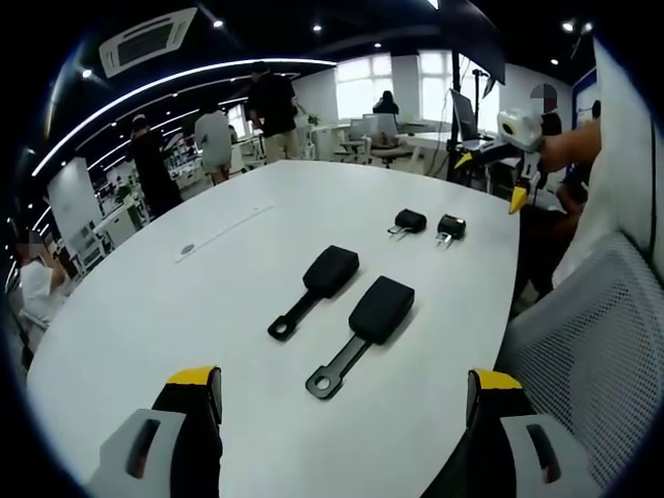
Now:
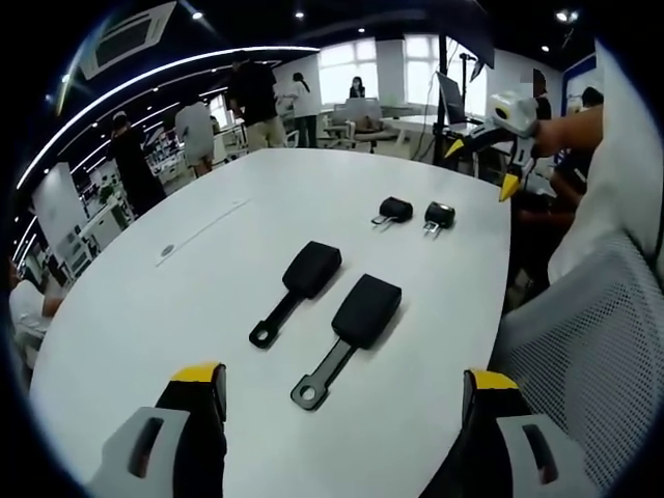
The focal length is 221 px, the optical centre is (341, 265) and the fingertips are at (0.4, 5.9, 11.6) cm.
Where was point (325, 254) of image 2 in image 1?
[344, 258]
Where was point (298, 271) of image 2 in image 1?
[317, 272]
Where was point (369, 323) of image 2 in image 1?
[384, 321]
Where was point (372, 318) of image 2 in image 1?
[386, 316]
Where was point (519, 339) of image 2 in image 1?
[525, 340]
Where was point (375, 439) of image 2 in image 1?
[384, 429]
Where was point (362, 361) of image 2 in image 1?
[376, 356]
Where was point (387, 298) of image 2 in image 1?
[401, 298]
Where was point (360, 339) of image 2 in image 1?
[374, 336]
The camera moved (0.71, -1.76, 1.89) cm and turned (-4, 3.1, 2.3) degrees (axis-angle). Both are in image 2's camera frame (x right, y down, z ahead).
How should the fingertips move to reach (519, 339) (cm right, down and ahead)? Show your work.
In image 1: (525, 340)
Lens distortion: too large to triangulate
Depth by eye ≈ 17.6 cm
Right of the camera ≈ 19.7 cm
Down from the camera ≈ 8.2 cm
Offset = (right, down, depth) − fingertips = (19.7, 8.2, 17.6) − (0.4, 5.9, 11.6) = (19.3, 2.3, 6.0) cm
Would the fingertips close on that exact spot? no
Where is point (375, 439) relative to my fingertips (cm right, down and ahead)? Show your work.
In image 1: (384, 429)
Lens distortion: too large to triangulate
Depth by eye ≈ 14.7 cm
Right of the camera ≈ 2.9 cm
Down from the camera ≈ 15.1 cm
Offset = (right, down, depth) − fingertips = (2.9, 15.1, 14.7) − (0.4, 5.9, 11.6) = (2.5, 9.2, 3.1) cm
Would the fingertips close on that exact spot? no
